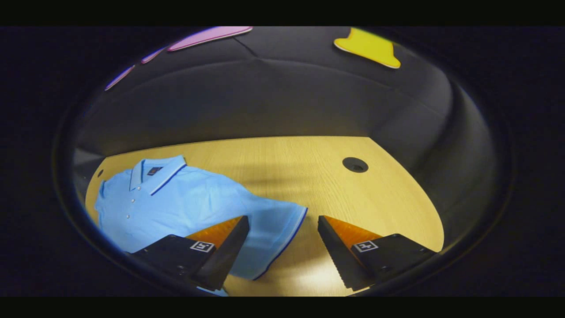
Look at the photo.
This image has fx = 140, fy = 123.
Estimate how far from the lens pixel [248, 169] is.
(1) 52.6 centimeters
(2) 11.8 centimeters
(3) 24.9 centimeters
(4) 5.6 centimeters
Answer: (3)
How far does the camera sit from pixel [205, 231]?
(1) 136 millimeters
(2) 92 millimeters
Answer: (2)
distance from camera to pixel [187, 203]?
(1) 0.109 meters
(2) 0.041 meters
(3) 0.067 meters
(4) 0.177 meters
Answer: (4)
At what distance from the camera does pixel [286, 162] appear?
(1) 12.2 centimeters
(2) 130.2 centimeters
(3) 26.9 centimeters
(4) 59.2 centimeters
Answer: (3)
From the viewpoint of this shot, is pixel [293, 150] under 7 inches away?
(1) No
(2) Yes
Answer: (1)
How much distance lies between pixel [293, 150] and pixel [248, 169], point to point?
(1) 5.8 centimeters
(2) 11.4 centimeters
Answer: (2)
